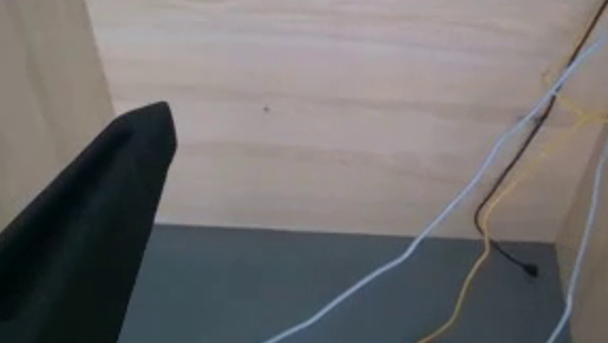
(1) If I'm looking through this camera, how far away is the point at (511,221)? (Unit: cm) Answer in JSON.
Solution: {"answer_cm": 117.3}
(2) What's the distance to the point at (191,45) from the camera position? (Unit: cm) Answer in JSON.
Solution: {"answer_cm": 97.4}
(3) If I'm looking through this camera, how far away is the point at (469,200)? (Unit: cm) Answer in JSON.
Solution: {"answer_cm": 114.0}
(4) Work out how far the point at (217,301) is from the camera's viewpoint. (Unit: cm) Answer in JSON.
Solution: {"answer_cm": 115.7}
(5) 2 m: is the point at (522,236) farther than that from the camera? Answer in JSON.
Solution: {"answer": false}
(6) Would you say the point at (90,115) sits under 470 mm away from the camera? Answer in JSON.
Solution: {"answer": false}
